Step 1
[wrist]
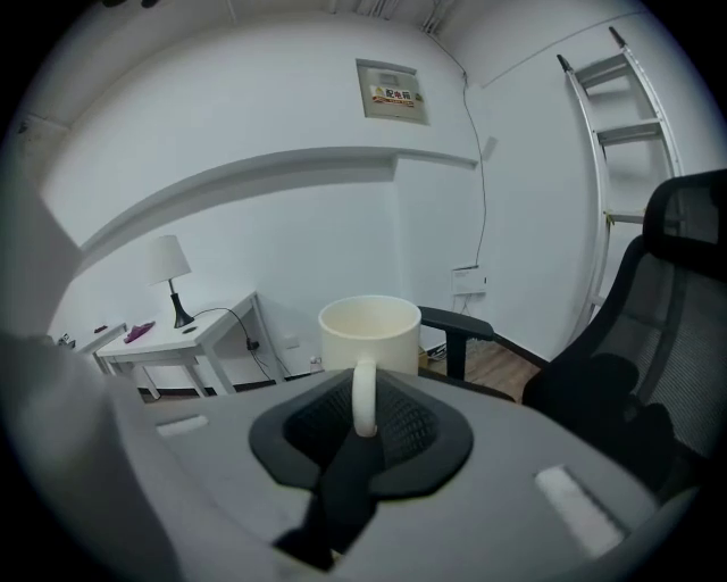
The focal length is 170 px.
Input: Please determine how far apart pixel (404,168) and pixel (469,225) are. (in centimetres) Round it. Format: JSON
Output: {"result_cm": 60}
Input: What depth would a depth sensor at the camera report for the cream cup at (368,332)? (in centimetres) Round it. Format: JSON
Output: {"result_cm": 14}
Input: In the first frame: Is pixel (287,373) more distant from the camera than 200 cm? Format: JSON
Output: {"result": false}
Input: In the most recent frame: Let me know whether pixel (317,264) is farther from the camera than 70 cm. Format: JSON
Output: {"result": true}
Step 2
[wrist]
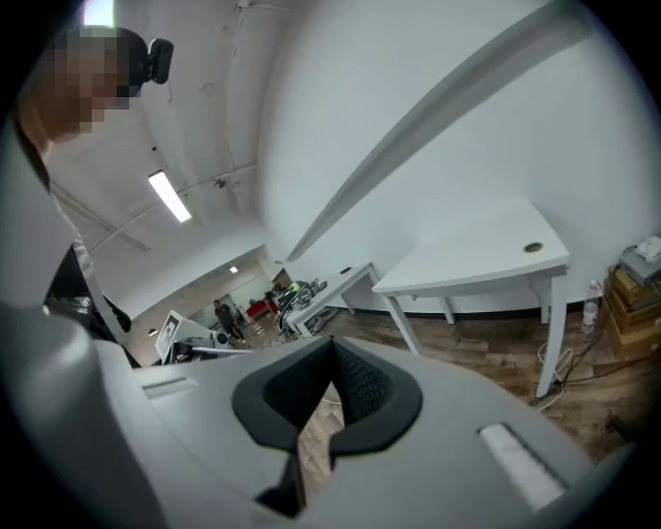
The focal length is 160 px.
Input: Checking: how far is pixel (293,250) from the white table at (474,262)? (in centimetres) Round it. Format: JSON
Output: {"result_cm": 268}
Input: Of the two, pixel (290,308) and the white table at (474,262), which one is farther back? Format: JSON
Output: {"result": "pixel (290,308)"}
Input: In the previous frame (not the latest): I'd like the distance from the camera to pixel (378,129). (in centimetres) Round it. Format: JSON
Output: {"result_cm": 75}
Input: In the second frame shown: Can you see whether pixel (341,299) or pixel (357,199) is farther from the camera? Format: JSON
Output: {"result": "pixel (341,299)"}
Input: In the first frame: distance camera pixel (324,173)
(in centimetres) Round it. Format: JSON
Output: {"result_cm": 86}
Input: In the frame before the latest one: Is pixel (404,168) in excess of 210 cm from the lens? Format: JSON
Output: {"result": false}
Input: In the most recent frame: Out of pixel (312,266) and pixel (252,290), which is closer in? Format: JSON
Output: {"result": "pixel (312,266)"}
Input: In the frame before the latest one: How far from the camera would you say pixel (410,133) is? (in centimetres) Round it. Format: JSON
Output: {"result_cm": 79}
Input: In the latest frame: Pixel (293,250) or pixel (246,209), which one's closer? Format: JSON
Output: {"result": "pixel (293,250)"}
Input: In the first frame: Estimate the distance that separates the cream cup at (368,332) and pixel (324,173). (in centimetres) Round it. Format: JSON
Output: {"result_cm": 102}
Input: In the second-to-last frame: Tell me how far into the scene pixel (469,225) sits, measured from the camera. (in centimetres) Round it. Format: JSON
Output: {"result_cm": 107}
